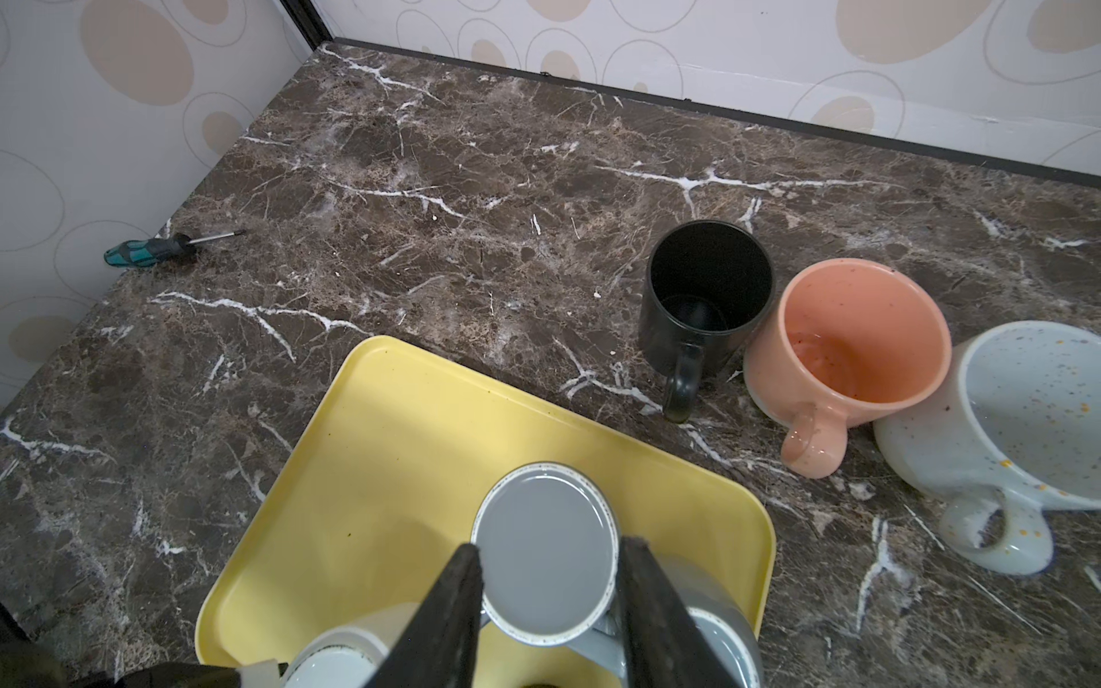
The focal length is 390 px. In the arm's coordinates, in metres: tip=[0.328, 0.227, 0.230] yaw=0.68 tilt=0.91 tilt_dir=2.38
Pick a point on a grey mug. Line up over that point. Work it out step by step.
Grey mug: pixel (545, 583)
Spot straight below the gripper: (581, 545)
Gap right in the image ≈ -0.018 m
Gap up in the image ≈ -0.015 m
Image right, in the arm's axes = (cos(yaw), sin(yaw)) = (cos(0.68), sin(0.68)) = (0.778, 0.629)
Image up, in the arm's axes = (-sin(yaw), cos(yaw)) = (-0.629, 0.778)
Move = gap right × image right + gap up × image up = -0.018 × (0.778, 0.629) + (-0.015) × (-0.629, 0.778) = (-0.005, -0.023) m
Goal = tip + move = (0.328, 0.227) + (-0.005, -0.023) = (0.323, 0.204) m
Length of the move = √((-0.005)² + (-0.023)²) = 0.024 m
Lined up to begin with (within 0.02 m)? 0.024 ≥ 0.02, so no
